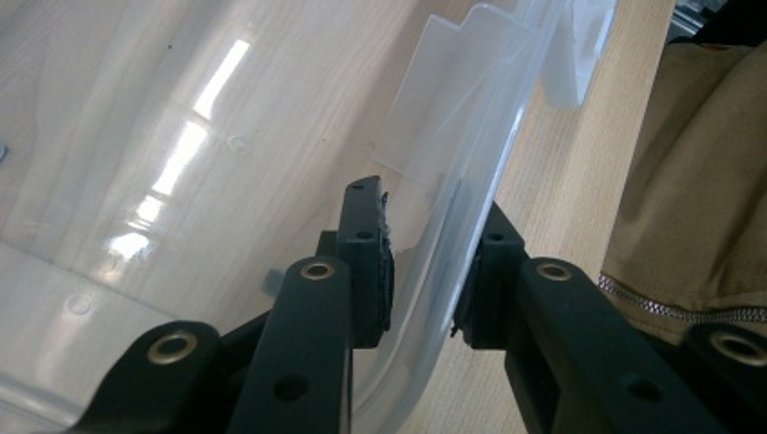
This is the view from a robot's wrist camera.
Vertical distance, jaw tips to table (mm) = 62
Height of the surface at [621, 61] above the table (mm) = 0
